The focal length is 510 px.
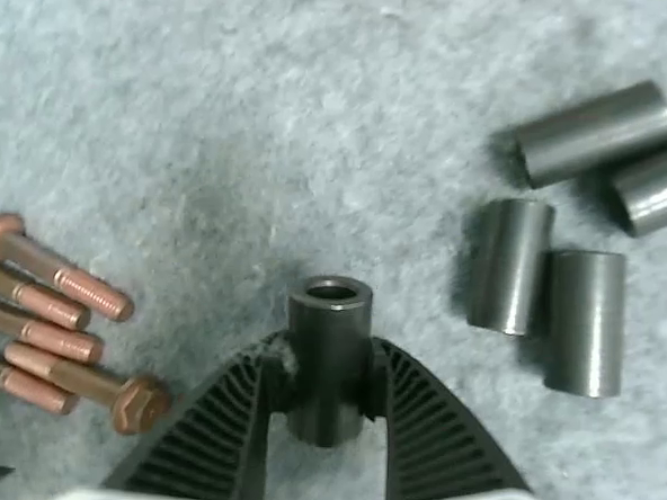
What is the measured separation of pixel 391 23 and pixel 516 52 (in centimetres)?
4.2

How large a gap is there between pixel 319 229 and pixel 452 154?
0.048m

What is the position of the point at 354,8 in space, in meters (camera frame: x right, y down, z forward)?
(0.007, -0.082, 0.173)

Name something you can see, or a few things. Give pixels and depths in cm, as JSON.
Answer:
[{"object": "bolts", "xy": [47, 333], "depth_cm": 19.0}]

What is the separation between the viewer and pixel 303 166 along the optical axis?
0.170 metres

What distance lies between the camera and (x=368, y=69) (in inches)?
6.58

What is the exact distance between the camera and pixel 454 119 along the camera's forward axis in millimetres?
154

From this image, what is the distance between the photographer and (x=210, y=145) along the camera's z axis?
185 millimetres

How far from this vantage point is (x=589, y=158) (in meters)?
0.127

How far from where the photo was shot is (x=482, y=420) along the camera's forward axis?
0.139 meters

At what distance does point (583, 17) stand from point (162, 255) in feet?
0.509

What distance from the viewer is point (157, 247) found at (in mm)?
186

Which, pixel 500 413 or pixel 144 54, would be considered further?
pixel 144 54

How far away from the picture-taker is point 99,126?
0.206m

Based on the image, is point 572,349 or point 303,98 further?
point 303,98

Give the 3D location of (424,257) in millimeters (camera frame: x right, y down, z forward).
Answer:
(27, 2, 151)

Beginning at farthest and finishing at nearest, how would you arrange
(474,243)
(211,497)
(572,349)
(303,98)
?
1. (303,98)
2. (474,243)
3. (572,349)
4. (211,497)

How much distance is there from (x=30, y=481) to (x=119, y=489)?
0.481 feet
